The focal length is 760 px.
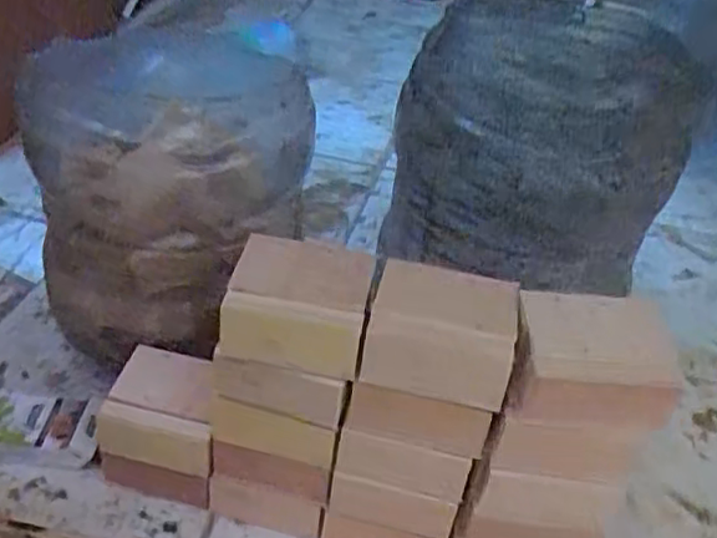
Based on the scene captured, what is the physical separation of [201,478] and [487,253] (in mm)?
297

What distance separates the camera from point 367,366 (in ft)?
1.616

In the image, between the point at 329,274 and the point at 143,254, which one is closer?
the point at 329,274

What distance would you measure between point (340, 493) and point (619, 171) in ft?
1.036

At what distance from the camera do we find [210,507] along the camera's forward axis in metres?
0.610

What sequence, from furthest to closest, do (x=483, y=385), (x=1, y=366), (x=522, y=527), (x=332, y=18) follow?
(x=332, y=18), (x=1, y=366), (x=522, y=527), (x=483, y=385)

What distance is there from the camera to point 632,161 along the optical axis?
0.579 metres

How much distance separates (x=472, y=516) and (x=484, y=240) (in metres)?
0.220

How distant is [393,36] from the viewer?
1399 millimetres

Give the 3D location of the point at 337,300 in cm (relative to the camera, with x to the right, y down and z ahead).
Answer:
(-1.4, 2.1, 49.5)

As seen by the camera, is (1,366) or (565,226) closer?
(565,226)

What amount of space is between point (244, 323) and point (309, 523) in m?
0.200

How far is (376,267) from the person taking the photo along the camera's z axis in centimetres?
51.5

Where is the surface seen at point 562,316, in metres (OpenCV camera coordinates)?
(0.132, 0.031, 0.508)

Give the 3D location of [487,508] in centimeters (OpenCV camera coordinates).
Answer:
(9.1, 17.1, 54.9)

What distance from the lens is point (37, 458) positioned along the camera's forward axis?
620 millimetres

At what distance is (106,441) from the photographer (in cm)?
60.0

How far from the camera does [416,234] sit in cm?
69.4

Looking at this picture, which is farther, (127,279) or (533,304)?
(127,279)

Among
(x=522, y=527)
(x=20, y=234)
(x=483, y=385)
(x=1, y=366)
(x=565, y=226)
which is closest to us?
(x=483, y=385)

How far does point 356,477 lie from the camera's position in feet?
1.816

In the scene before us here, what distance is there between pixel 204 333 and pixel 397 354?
21.7 cm

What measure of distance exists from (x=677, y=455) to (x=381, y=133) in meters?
0.698
